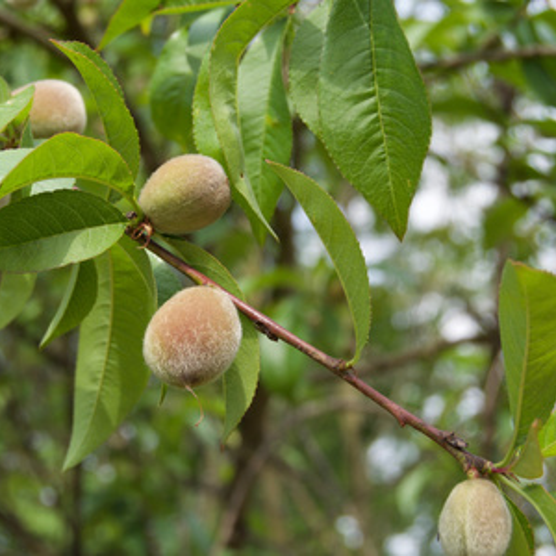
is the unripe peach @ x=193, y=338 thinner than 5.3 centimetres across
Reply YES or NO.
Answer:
YES.
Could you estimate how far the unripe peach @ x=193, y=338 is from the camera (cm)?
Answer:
39.9 centimetres.
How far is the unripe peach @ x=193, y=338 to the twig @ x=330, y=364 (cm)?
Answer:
5.5 centimetres.
